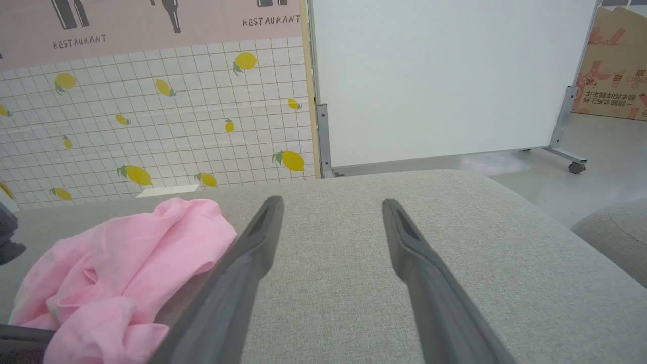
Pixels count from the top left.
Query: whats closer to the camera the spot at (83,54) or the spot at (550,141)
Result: spot at (83,54)
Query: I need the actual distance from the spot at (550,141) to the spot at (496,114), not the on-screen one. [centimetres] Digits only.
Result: 35.1
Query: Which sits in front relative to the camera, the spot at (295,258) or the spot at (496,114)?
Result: spot at (295,258)
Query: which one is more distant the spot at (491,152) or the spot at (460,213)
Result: spot at (491,152)
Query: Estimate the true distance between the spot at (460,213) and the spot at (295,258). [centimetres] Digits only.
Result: 22.9
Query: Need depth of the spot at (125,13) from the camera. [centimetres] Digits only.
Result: 71.2
